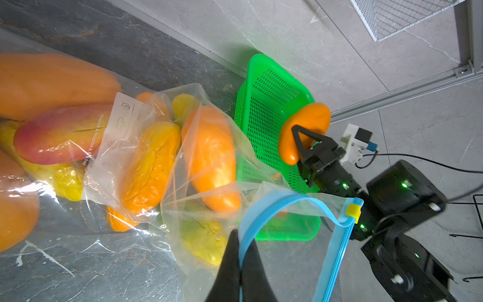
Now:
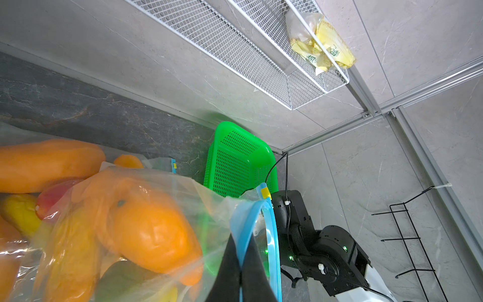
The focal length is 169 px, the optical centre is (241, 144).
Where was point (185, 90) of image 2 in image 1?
[219, 16]
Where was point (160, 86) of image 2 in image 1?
[188, 9]
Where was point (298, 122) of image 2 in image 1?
[356, 78]
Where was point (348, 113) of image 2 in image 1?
[433, 68]
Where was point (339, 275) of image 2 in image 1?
moved
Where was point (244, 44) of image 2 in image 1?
out of view
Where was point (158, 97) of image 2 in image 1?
[184, 27]
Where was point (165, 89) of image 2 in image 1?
[194, 14]
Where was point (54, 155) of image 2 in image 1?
[50, 72]
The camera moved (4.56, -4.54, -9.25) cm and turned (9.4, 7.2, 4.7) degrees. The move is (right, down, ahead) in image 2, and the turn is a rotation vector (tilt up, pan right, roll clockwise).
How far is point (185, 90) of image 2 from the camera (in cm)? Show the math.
Match in image 1: (219, 16)
Lens distortion: small, but non-square pixels can throw off triangulation
Depth ≈ 48.7 cm
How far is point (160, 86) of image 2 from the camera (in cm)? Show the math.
Match in image 1: (188, 9)
Lens distortion: small, but non-square pixels can throw off triangulation
Depth ≈ 47.0 cm
